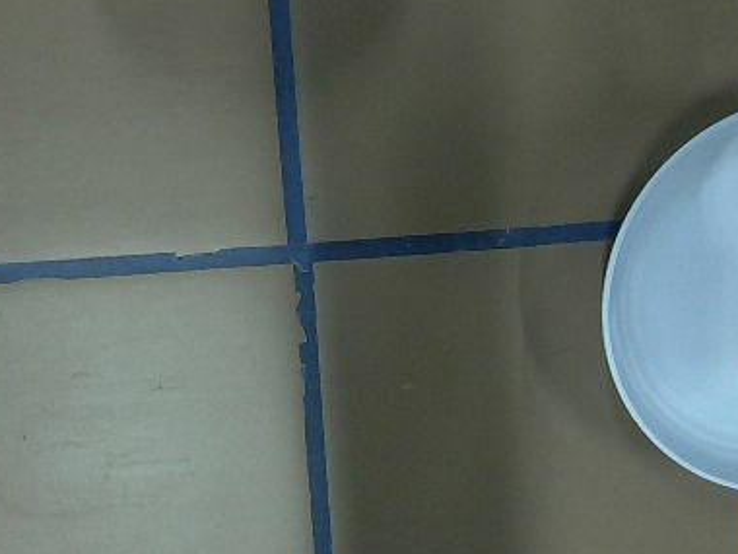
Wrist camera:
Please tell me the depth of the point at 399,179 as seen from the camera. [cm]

46.1

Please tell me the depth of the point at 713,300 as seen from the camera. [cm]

48.2

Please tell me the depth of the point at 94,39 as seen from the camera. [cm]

44.0

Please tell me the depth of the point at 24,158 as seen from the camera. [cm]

44.4

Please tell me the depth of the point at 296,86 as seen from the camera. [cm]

45.1

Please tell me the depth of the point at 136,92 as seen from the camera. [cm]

44.5

